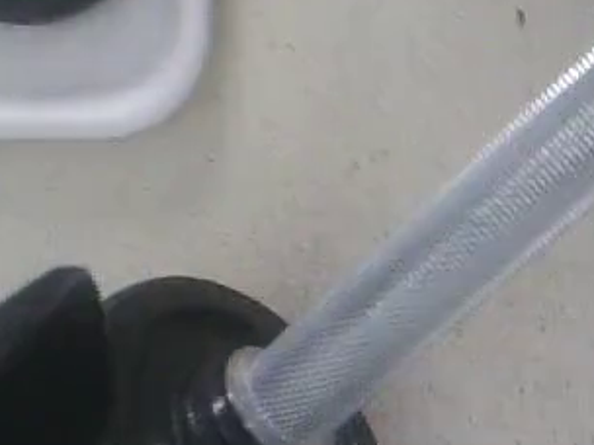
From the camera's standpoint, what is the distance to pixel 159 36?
29.2 centimetres

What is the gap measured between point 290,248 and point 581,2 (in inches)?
4.15

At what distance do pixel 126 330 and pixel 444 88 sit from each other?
0.335 feet

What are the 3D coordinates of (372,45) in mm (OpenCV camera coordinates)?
(21, -49, 264)

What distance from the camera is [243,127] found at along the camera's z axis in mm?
282

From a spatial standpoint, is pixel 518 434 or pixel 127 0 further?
pixel 127 0

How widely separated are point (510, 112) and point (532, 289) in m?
0.05

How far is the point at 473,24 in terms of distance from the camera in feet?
0.82

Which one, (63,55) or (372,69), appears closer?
(372,69)

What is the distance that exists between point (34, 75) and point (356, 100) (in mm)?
108

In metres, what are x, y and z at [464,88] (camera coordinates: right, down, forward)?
(0.044, -0.036, 0.253)

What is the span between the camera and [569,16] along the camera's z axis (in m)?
0.24

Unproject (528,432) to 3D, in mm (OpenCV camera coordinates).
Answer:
(60, 54, 248)

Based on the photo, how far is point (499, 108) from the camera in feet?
0.81

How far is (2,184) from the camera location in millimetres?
319

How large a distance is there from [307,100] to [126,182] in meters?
0.06

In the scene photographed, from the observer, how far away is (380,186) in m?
0.26

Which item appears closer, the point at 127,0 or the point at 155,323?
the point at 155,323

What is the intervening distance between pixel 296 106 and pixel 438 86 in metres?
0.04

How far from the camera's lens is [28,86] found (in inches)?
12.30

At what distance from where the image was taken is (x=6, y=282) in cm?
31.9
